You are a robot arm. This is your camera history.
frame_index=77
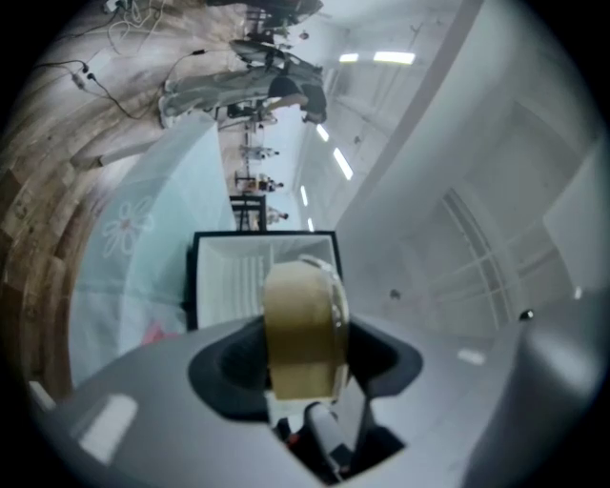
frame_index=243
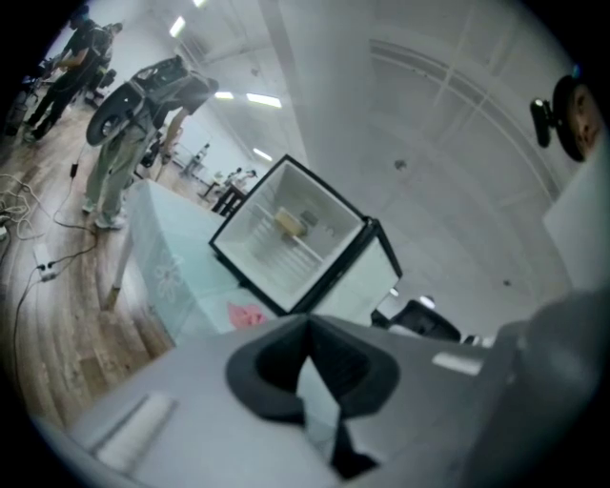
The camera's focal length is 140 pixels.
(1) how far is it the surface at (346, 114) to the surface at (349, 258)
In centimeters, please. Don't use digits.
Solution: two hundred twenty-six centimetres
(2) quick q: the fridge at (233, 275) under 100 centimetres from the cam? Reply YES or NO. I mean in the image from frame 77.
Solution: YES
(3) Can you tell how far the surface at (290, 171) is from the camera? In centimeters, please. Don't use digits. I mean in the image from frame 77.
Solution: four hundred eighty centimetres
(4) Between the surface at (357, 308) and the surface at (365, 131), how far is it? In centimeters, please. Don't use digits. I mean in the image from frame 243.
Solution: two hundred sixty-eight centimetres
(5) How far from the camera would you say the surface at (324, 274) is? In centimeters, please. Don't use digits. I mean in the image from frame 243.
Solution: forty-six centimetres
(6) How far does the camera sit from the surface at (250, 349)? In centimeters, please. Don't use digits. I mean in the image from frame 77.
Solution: six centimetres
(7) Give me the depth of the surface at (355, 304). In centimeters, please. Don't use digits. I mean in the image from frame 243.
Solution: fifty-four centimetres
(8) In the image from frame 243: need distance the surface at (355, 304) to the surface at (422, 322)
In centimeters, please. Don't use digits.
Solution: twenty-nine centimetres
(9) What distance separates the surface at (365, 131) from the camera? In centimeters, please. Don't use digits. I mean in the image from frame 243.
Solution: one hundred ninety-four centimetres
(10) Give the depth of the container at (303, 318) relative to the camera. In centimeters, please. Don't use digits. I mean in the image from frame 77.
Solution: eight centimetres
